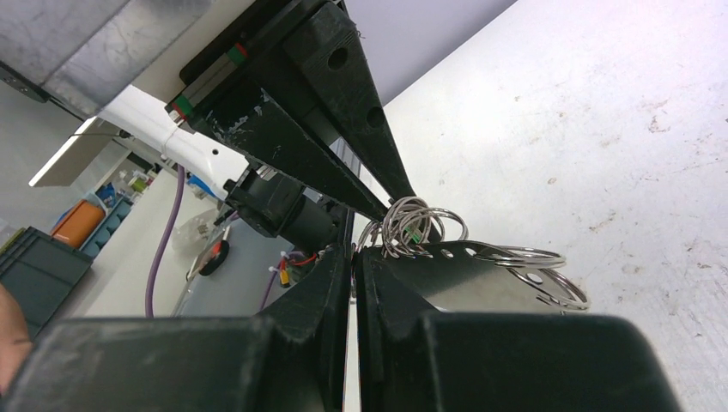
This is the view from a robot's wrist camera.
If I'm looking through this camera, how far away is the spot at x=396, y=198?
166 mm
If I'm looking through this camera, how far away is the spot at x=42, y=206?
2155 mm
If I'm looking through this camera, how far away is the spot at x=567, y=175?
292 mm
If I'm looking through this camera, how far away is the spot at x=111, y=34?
67 mm
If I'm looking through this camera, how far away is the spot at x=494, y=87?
444 mm
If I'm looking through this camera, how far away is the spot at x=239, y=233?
822 mm
